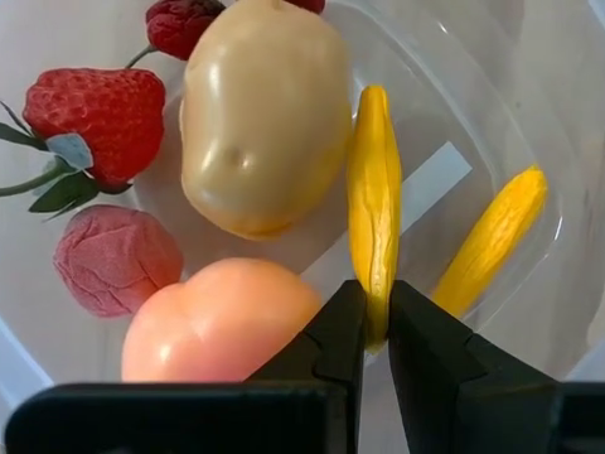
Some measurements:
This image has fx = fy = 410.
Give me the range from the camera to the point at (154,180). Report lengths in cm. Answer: roughly 13.9 cm
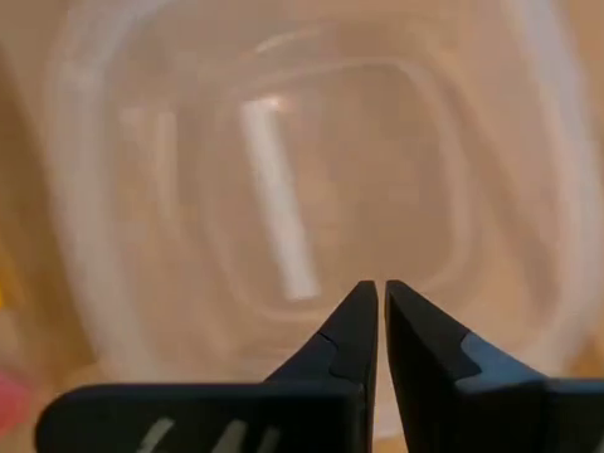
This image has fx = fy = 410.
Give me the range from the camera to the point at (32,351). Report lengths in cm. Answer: roughly 20.7 cm
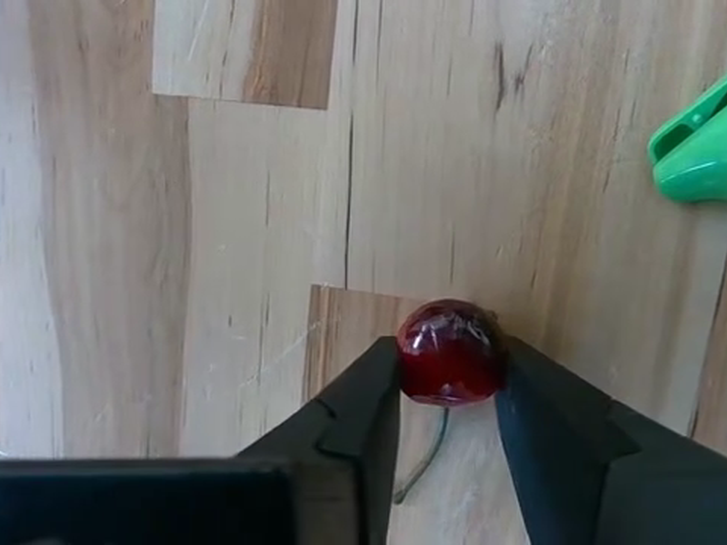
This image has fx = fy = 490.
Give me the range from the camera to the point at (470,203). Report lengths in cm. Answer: roughly 10.9 cm
